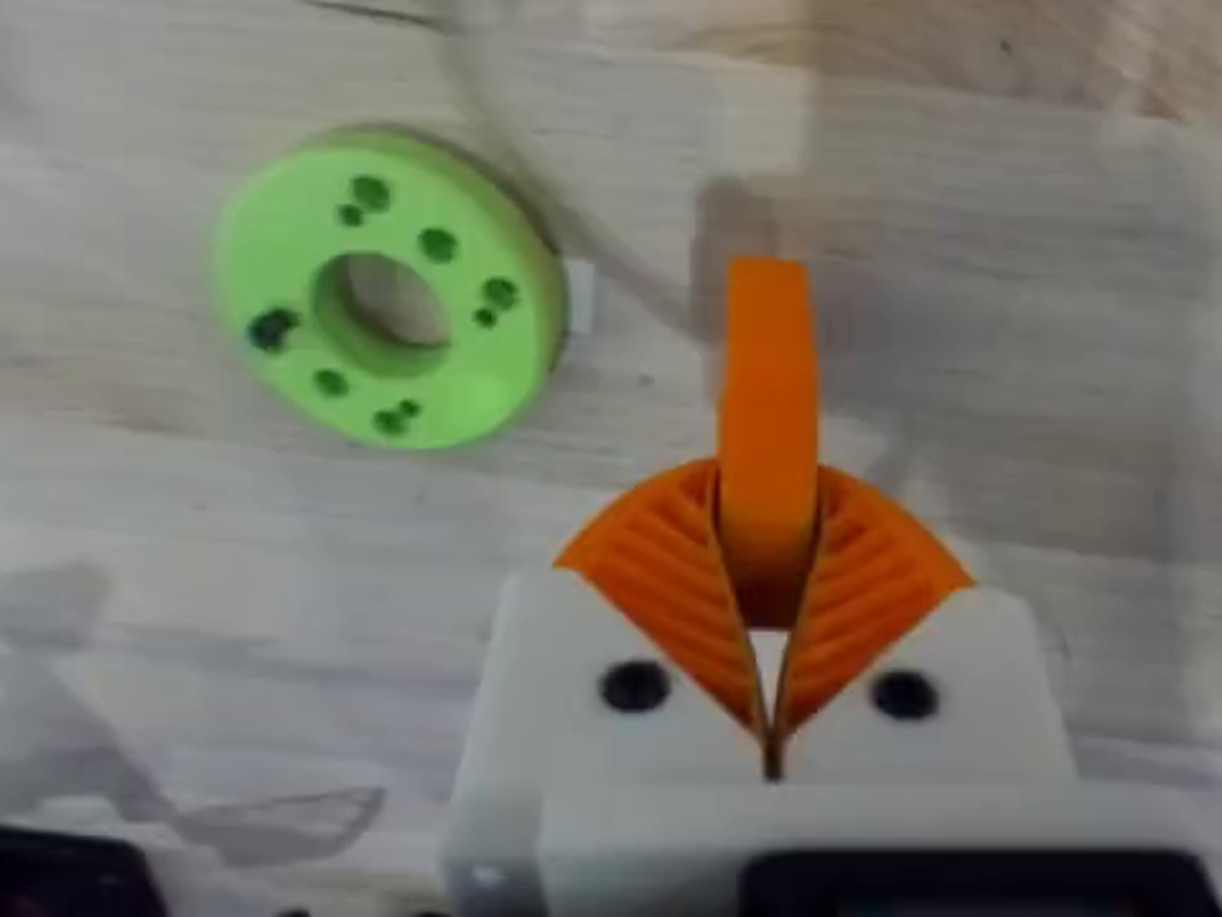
> The lime-green disc less wide than 20 centimetres? Write 1 for yes and 0 for no.
1
